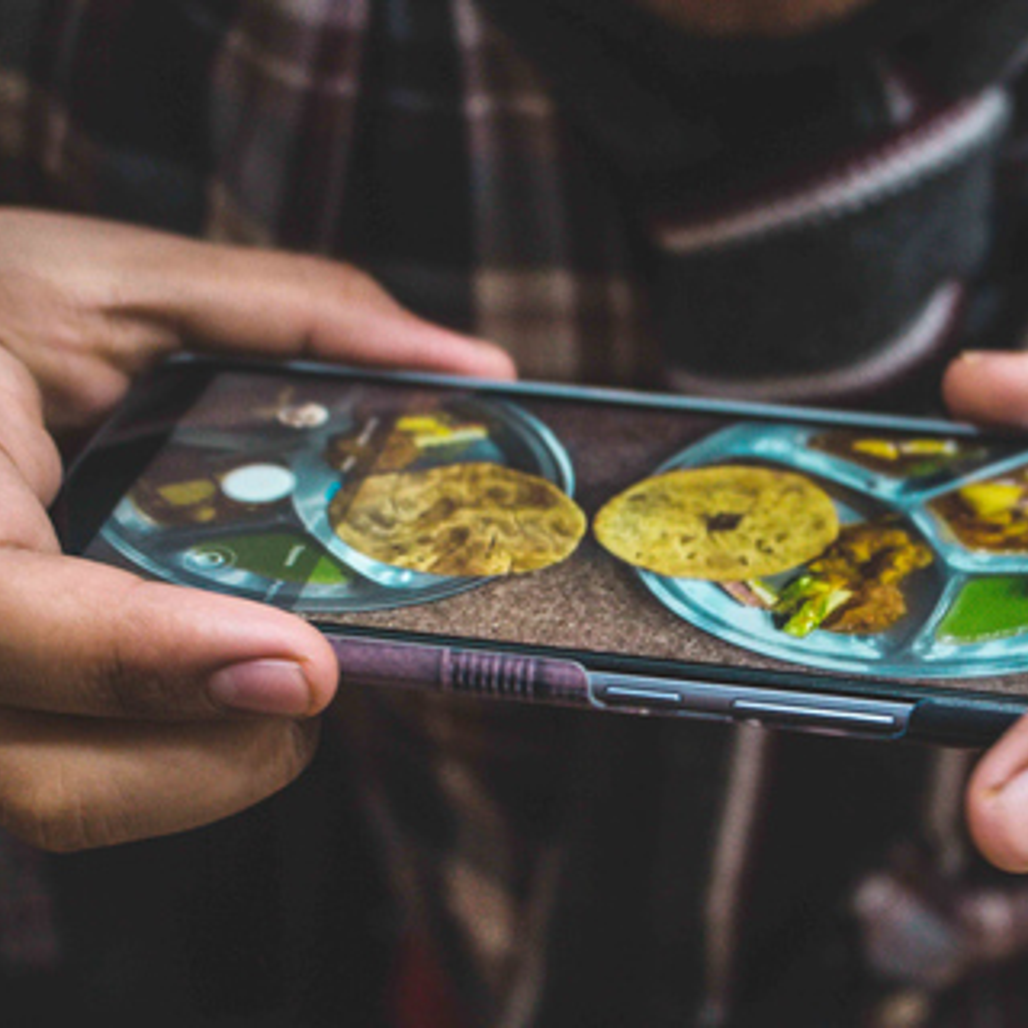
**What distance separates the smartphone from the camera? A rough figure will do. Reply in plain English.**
It's roughly 22 cm from the lens.

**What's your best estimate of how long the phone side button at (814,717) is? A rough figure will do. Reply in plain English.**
About 2 cm.

